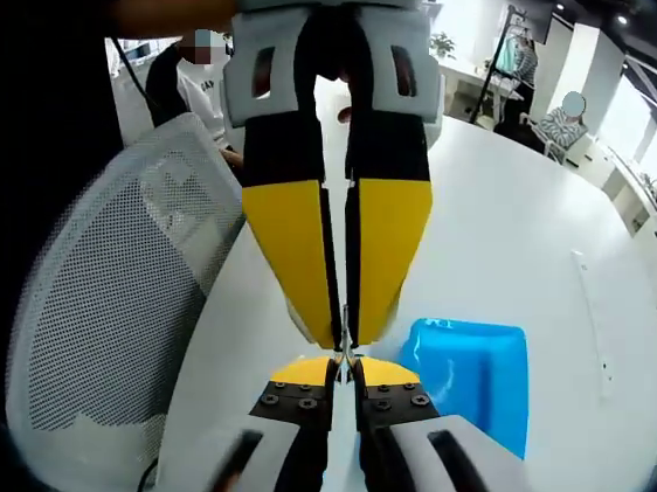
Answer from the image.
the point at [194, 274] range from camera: 26.3 cm
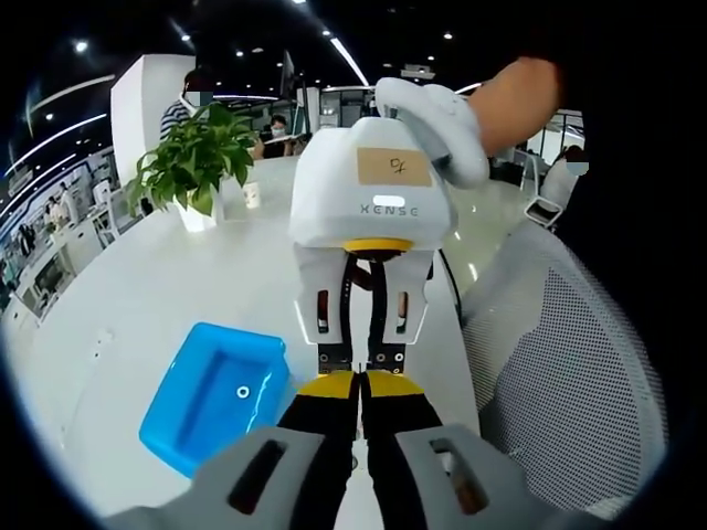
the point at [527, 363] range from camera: 19.1 cm
